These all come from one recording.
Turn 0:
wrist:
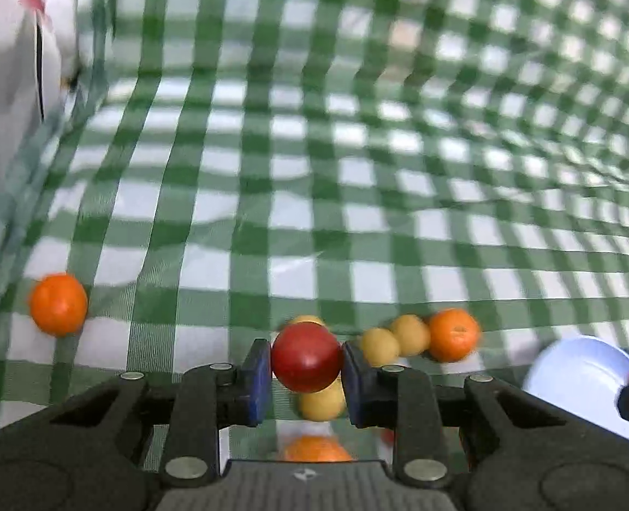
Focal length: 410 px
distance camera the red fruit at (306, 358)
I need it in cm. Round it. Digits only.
14
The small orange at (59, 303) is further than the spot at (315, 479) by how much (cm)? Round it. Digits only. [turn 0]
14
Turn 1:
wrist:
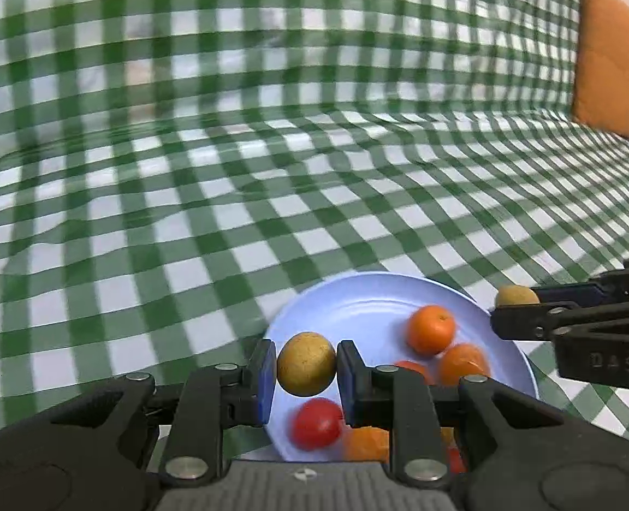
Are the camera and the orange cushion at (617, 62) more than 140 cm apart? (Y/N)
N
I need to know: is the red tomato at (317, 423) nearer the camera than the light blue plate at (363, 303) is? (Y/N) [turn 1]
Y
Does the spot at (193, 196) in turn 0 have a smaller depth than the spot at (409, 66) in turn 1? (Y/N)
Y
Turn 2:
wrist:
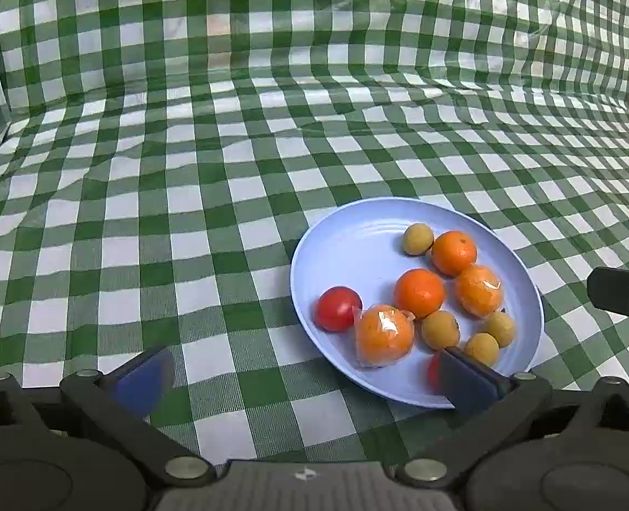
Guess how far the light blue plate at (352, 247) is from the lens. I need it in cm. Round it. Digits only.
34
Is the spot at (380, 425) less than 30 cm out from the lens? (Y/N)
Y
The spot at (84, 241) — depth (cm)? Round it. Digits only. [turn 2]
31
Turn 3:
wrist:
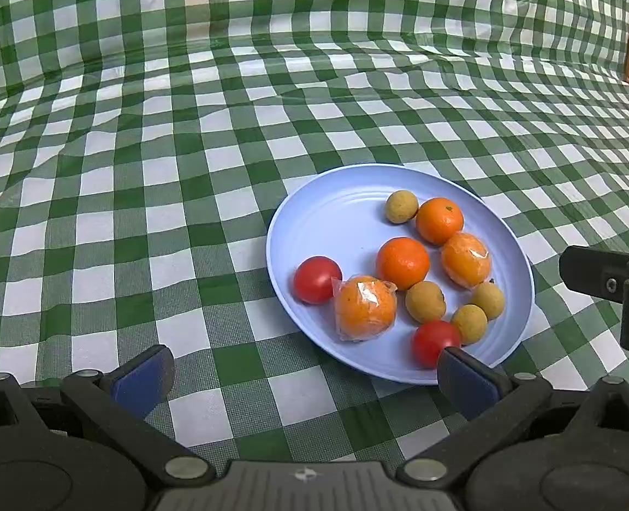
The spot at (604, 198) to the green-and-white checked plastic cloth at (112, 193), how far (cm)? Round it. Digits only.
54
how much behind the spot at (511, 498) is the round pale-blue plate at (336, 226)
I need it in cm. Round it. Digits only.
27
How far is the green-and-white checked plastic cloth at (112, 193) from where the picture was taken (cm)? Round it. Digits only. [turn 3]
32
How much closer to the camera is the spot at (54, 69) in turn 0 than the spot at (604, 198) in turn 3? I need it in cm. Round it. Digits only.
12
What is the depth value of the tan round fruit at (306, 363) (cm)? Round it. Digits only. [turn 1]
13
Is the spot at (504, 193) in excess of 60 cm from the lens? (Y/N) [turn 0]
N
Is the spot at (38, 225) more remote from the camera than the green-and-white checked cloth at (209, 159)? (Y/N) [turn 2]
N
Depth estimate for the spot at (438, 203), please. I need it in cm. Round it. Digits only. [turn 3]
31
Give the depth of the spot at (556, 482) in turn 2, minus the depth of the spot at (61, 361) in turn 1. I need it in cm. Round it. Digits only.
-19
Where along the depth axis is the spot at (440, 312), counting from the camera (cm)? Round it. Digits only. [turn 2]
28
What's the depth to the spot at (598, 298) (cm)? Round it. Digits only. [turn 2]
16
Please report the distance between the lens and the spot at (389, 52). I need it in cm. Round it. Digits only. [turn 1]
59
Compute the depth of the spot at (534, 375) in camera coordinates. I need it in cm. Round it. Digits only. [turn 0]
25
